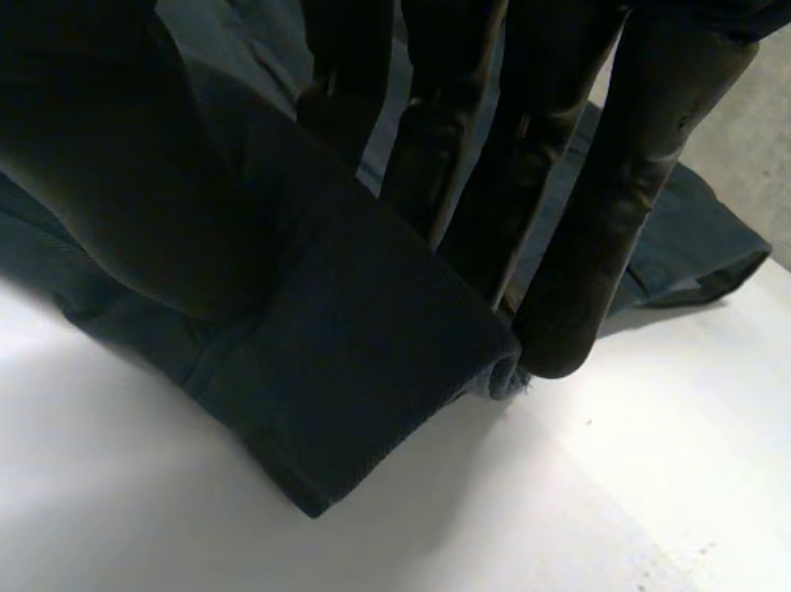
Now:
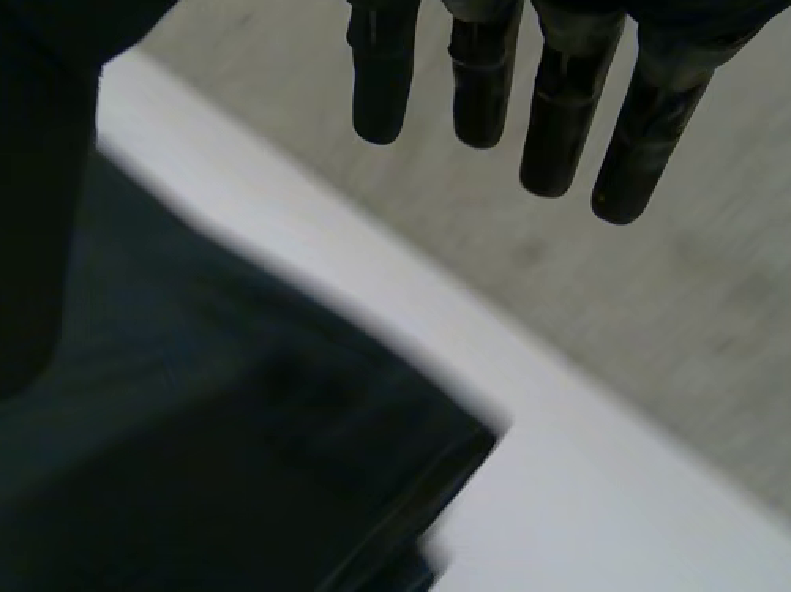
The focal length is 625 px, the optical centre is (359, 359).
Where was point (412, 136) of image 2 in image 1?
[740, 91]
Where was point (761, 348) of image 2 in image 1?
out of view
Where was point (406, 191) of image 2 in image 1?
[720, 153]
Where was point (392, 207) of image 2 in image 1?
[699, 171]
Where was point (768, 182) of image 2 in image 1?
out of view
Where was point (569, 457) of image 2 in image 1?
out of view
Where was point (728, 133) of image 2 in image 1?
out of view
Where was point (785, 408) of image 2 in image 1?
out of view
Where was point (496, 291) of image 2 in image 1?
out of view
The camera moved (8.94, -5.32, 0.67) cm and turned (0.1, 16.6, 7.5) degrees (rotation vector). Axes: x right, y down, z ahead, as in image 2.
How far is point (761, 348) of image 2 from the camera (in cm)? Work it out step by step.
In image 1: out of view, so can't triangulate
Depth ≈ 57.7 cm
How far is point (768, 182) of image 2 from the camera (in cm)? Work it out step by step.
In image 1: out of view, so can't triangulate
Depth ≈ 54.2 cm
